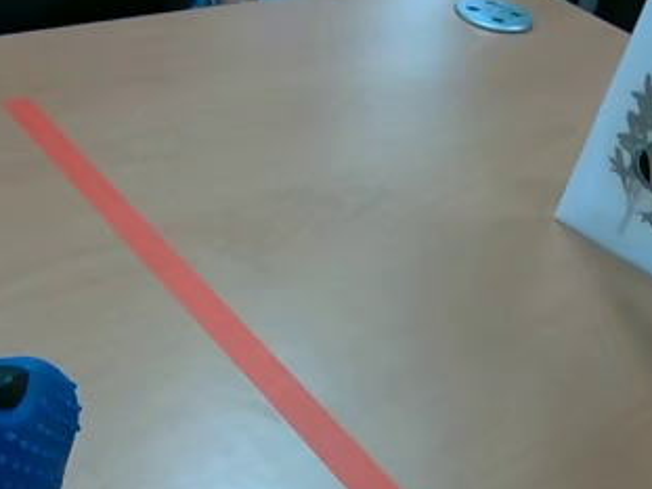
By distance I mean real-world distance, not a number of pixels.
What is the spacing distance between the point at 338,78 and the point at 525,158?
0.16 meters

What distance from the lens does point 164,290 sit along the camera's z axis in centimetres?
43.0

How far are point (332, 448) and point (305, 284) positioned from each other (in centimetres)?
11.5

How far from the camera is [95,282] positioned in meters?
0.43

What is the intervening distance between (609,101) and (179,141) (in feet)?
0.88

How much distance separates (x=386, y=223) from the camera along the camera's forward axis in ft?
1.68

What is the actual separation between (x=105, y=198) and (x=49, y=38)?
0.21m

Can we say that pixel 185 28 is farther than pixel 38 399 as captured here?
Yes

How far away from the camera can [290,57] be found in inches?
26.77

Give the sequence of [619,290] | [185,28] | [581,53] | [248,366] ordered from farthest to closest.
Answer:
[581,53] → [185,28] → [619,290] → [248,366]

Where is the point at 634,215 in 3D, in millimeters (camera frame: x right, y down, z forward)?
(189, -17, 508)

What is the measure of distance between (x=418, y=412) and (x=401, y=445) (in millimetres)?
24

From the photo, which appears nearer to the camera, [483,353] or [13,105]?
[483,353]

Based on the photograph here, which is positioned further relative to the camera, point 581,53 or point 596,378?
point 581,53

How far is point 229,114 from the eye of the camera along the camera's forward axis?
1.943 feet

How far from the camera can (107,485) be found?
32.8 centimetres

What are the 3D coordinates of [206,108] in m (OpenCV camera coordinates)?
(-0.083, -0.093, 0.592)

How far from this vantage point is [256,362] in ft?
1.30

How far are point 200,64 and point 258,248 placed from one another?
0.752ft

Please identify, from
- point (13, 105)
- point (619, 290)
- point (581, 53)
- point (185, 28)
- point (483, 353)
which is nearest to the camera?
point (483, 353)

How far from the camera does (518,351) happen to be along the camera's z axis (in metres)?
0.43

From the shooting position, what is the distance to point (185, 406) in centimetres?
36.8

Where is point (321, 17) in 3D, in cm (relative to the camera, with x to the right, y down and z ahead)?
(-0.3, -19.7, 75.8)
